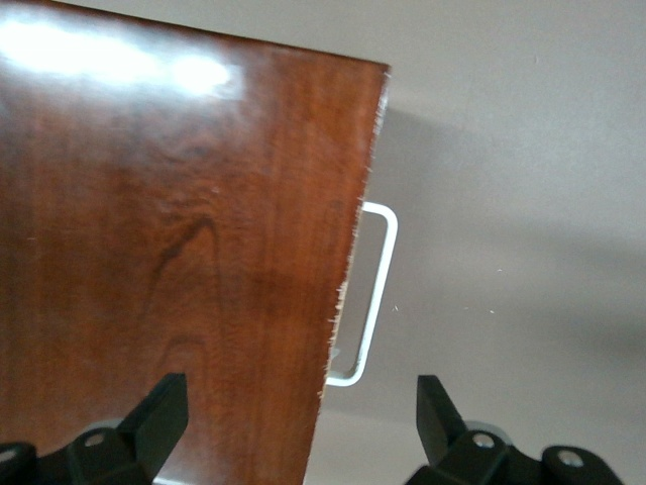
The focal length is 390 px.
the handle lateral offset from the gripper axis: Right by 2.4 centimetres.
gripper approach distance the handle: 18.3 centimetres.
